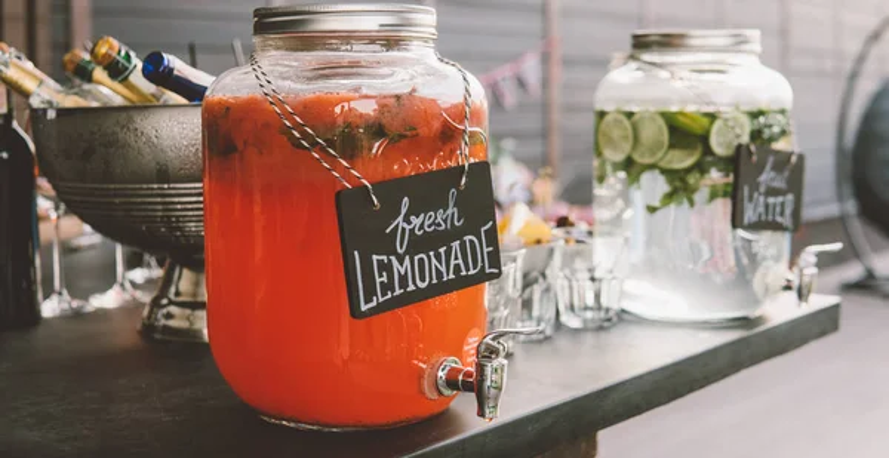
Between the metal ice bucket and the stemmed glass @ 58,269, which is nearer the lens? metal ice bucket
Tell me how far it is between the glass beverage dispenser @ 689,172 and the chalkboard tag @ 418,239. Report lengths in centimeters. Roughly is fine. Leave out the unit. 40
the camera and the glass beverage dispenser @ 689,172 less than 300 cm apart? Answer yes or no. yes
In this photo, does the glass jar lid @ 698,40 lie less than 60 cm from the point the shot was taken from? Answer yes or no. no
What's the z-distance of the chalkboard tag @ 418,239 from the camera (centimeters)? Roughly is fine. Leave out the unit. 111
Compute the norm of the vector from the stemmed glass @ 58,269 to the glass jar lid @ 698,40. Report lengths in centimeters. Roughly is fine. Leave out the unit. 66
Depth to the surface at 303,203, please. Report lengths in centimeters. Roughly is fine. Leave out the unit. 109
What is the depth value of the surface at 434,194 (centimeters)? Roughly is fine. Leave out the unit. 111
